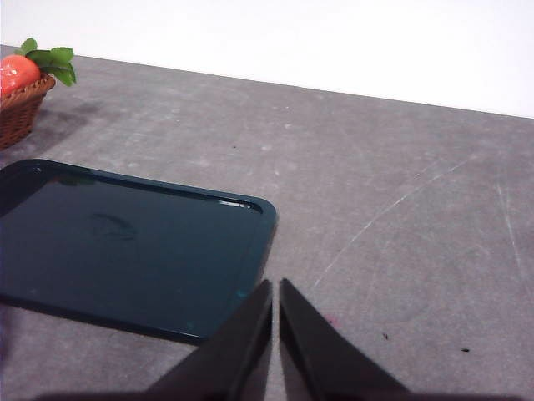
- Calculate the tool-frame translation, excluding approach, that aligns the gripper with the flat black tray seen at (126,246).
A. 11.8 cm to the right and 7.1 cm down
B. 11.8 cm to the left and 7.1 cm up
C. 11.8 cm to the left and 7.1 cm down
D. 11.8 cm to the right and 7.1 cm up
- C.
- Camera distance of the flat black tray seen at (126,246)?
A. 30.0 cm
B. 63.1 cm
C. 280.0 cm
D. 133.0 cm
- A.
